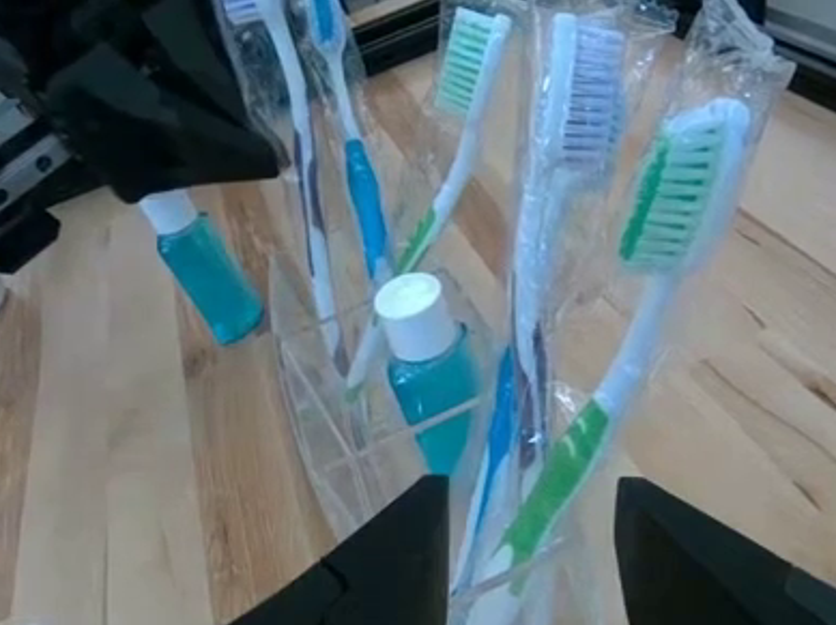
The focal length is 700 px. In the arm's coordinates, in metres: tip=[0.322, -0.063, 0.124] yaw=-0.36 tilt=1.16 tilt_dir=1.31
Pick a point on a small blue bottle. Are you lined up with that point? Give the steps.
Small blue bottle: at (428, 361)
Where the gripper would land, going straight down: below the picture
Gap right in the picture ≈ -0.039 m
Gap up in the picture ≈ 0.106 m
Picture right, in the arm's axes = (cos(yaw), sin(yaw)) = (cos(-0.36), sin(-0.36)) = (0.936, -0.352)
Picture up, in the arm's axes = (-sin(yaw), cos(yaw)) = (0.352, 0.936)
Move = gap right * picture right + gap up * picture up = -0.039 * (0.936, -0.352) + 0.106 * (0.352, 0.936) = (0.001, 0.113) m
Target = tip + move = (0.322, -0.063) + (0.001, 0.113) = (0.323, 0.050) m
Length of the move = sqrt(0.001^2 + 0.113^2) = 0.113 m
Lined up (within 0.02 m)? 0.113 >= 0.02, so no
